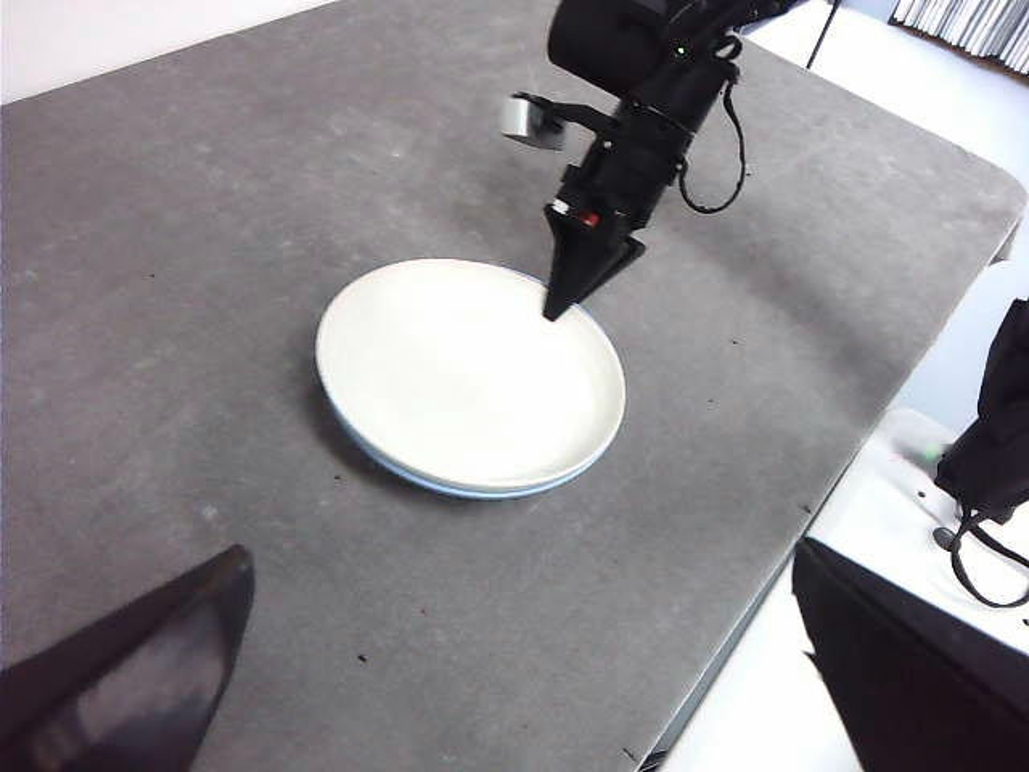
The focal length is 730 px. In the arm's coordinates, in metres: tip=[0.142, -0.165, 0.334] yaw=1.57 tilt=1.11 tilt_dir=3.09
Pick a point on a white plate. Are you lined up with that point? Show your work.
White plate: pixel (479, 398)
Spot straight below the gripper: below the image
Error right in the image ≈ -0.008 m
Error up in the image ≈ 0.284 m
Image right, in the arm's axes = (cos(yaw), sin(yaw)) = (cos(1.57), sin(1.57)) = (0.001, 1.000)
Image up, in the arm's axes = (-sin(yaw), cos(yaw)) = (-1.000, 0.001)
Move = error right × image right + error up × image up = -0.008 × (0.001, 1.000) + 0.284 × (-1.000, 0.001) = (-0.284, -0.008) m
Target = tip + move = (0.142, -0.165) + (-0.284, -0.008) = (-0.142, -0.173) m
Length of the move = √((-0.284)² + (-0.008)²) = 0.284 m
Lined up (within 0.02 m)? 0.284 ≥ 0.02, so no
